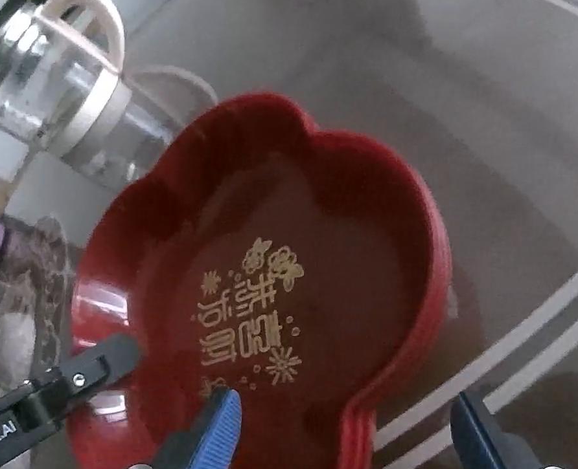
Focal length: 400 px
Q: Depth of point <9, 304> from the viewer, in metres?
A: roughly 0.416 m
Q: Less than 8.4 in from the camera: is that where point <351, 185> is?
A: yes
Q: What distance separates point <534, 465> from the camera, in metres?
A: roughly 0.064 m
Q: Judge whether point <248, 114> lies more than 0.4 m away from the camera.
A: no
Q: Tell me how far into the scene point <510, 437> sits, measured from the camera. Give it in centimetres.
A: roughly 7.4 cm
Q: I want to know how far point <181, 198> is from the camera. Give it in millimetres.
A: roughly 198 mm
